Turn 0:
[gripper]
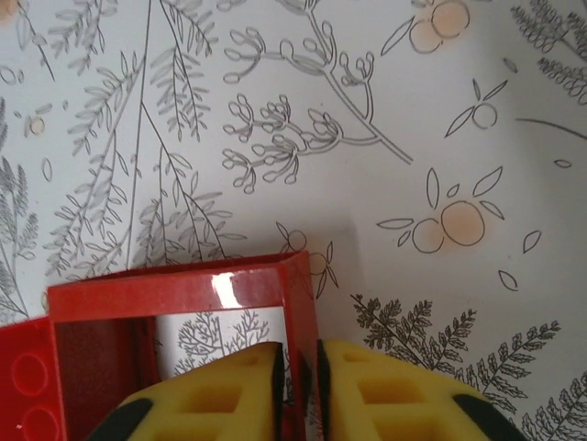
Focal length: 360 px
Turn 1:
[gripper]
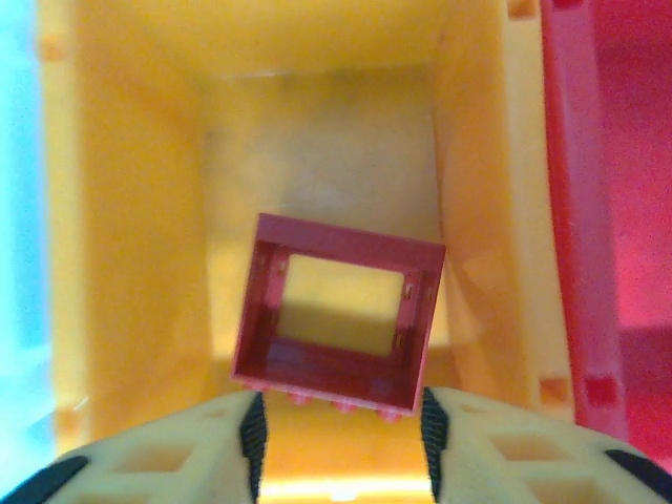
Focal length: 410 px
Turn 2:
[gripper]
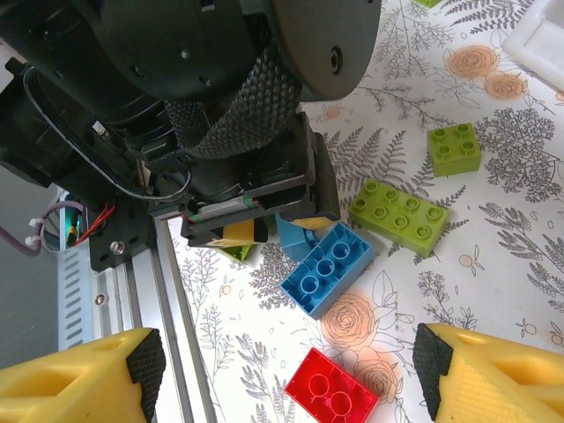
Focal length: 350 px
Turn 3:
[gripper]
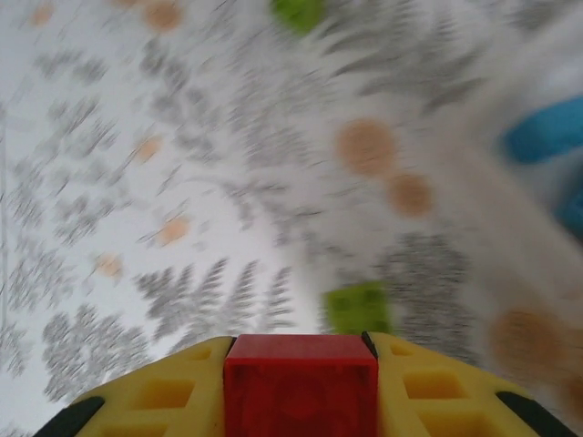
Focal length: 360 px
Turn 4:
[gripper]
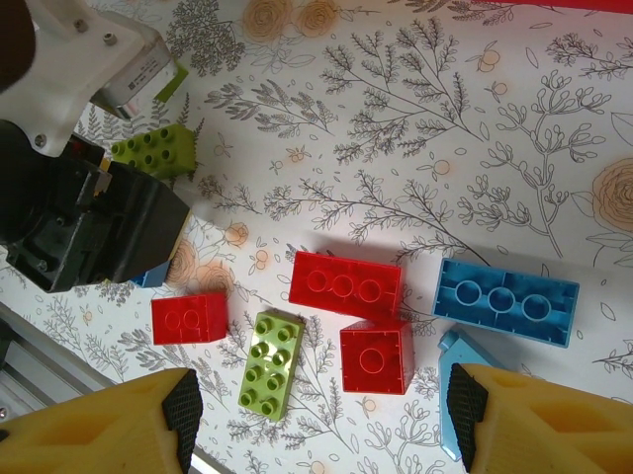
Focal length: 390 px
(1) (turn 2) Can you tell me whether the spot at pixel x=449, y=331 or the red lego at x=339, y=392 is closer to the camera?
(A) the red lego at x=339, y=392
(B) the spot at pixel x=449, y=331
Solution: (B) the spot at pixel x=449, y=331
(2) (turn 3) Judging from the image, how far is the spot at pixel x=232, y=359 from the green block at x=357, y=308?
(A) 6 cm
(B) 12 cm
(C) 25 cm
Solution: (B) 12 cm
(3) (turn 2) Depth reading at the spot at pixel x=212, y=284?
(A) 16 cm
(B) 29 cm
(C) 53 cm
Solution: (B) 29 cm
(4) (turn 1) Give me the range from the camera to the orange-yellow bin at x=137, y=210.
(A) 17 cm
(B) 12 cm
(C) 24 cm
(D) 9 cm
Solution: (B) 12 cm
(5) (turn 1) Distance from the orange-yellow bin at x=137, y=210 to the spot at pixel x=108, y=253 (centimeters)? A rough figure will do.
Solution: 2 cm
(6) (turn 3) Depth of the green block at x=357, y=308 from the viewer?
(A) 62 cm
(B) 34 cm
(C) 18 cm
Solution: (C) 18 cm
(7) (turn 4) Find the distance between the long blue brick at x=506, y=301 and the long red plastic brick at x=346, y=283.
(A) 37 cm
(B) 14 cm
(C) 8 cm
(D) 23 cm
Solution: (C) 8 cm
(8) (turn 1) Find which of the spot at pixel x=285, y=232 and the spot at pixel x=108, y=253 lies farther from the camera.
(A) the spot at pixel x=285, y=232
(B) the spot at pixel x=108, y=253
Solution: (A) the spot at pixel x=285, y=232
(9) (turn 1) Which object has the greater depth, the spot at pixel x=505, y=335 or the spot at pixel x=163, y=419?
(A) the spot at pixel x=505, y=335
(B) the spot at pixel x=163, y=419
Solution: (A) the spot at pixel x=505, y=335
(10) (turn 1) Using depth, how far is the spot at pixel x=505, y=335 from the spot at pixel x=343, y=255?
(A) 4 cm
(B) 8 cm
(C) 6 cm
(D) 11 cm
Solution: (C) 6 cm
